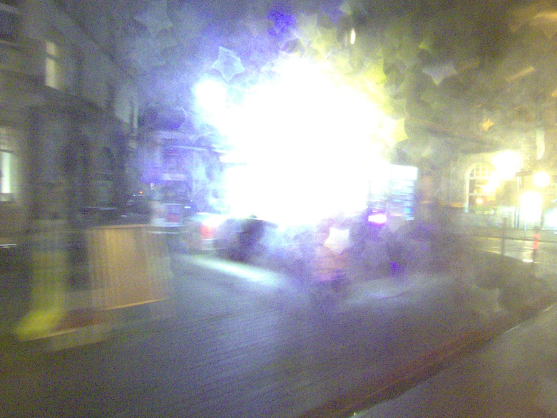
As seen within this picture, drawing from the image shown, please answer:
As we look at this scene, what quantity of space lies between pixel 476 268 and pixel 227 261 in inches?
203

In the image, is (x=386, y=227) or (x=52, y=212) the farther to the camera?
(x=52, y=212)

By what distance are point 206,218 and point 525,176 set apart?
61.7 ft

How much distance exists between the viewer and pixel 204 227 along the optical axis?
9155mm

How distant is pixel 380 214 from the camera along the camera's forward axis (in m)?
7.59

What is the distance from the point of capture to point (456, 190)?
23.1m

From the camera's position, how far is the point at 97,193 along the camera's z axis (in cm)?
2033

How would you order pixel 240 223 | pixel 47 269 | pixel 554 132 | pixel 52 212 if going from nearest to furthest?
pixel 47 269
pixel 240 223
pixel 52 212
pixel 554 132

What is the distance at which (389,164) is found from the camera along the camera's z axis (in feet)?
25.5

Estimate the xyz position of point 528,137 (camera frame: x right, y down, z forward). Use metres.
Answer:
(13.57, -3.72, 20.26)

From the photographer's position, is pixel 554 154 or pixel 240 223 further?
pixel 554 154

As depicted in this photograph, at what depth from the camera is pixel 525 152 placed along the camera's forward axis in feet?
66.6

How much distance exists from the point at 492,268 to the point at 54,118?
16.3 metres

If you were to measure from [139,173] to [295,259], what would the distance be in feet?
65.5

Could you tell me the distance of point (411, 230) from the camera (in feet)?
27.1

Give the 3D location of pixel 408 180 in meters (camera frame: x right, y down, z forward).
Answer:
(2.90, -0.60, 8.37)

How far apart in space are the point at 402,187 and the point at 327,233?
11.5ft

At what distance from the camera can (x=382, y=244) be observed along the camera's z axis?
25.0 ft

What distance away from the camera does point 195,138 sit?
8.74 metres

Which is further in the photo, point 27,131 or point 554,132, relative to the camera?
point 554,132

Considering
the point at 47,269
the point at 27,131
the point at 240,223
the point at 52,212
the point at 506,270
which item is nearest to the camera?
the point at 47,269

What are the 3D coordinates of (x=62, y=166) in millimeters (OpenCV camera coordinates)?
(-9222, -1745, 16541)

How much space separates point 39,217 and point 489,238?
1771cm
